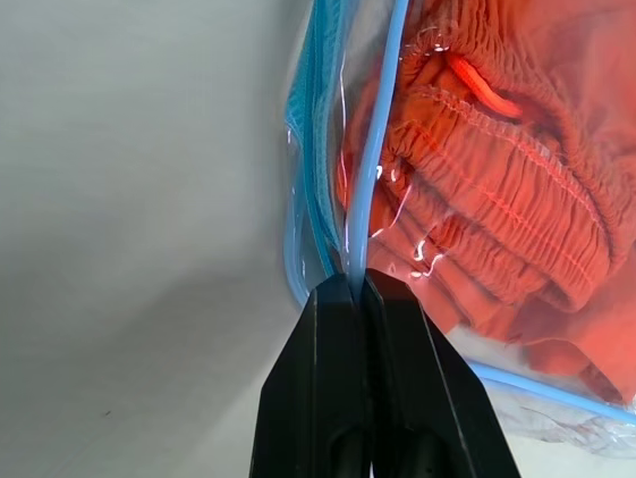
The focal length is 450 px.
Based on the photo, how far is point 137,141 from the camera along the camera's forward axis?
0.10 meters

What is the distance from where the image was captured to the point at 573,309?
13.6 centimetres

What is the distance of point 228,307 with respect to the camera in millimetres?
112

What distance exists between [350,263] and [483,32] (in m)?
0.07

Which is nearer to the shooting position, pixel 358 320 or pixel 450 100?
pixel 358 320

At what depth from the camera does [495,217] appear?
11.6 centimetres

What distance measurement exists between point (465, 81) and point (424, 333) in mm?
73

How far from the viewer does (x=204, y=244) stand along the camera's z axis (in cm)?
11.0

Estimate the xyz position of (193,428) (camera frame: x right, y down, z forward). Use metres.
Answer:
(-0.030, 0.045, 0.105)

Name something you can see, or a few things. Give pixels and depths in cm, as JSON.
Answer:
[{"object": "cloth", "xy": [526, 201], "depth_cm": 11.9}]

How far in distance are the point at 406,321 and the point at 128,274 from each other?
0.07 meters

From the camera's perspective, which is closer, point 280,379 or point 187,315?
point 280,379

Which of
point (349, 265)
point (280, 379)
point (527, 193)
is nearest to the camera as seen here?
point (280, 379)

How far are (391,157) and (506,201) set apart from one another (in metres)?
0.03

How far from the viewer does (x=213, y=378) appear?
0.357 ft

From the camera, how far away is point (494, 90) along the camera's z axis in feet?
0.38

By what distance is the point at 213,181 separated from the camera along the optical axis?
4.42 inches

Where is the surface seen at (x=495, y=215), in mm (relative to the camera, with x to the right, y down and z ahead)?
(46, -6, 116)
